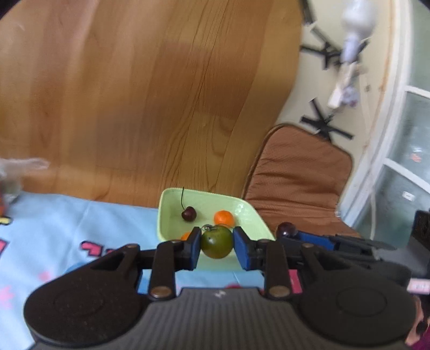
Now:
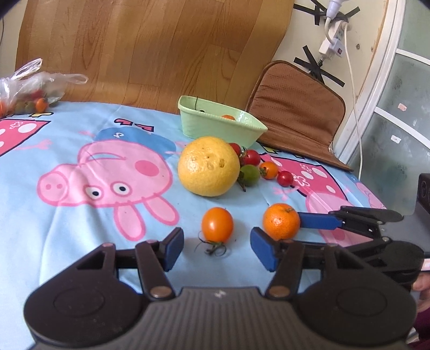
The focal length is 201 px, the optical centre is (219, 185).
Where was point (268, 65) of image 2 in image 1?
[270, 131]
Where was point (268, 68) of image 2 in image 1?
[270, 135]
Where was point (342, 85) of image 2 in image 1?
[351, 138]
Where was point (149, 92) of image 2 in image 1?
[123, 177]
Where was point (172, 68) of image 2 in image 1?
[149, 146]
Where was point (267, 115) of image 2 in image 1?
[269, 192]
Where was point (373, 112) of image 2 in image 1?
[383, 165]
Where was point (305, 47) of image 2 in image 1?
[313, 101]
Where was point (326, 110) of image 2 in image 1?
[334, 172]
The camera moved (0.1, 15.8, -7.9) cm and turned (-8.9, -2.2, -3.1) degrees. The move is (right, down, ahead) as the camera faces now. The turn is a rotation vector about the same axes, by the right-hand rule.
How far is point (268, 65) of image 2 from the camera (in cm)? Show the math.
Match in image 1: (270, 131)
Lens distortion: too large to triangulate
Depth ≈ 48.1 cm
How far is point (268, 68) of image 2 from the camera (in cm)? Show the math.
Match in image 1: (270, 135)
Lens distortion: too large to triangulate
Depth ≈ 48.6 cm
